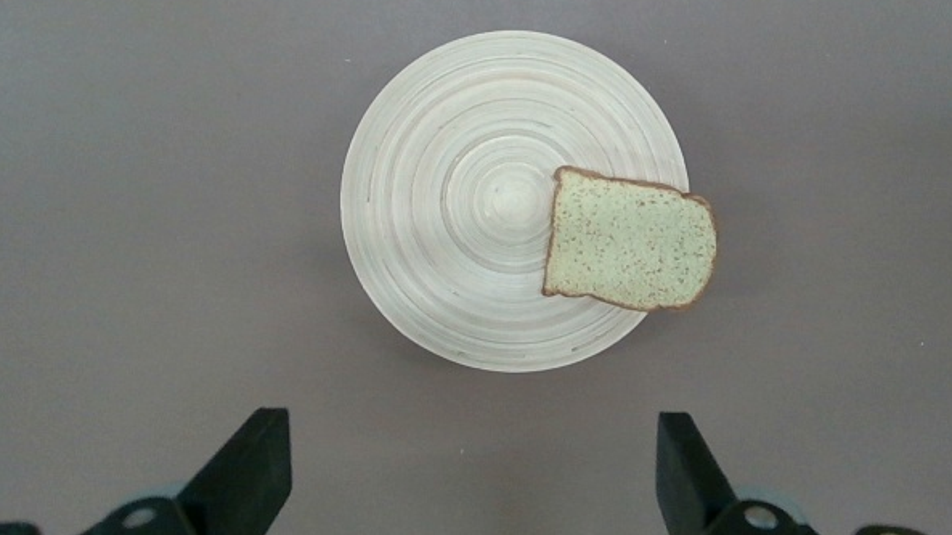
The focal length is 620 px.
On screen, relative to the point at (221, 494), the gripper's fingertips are higher.
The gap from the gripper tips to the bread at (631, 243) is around 37.9 cm.
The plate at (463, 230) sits 40.4 cm from the gripper's fingertips.
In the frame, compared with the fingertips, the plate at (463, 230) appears higher.
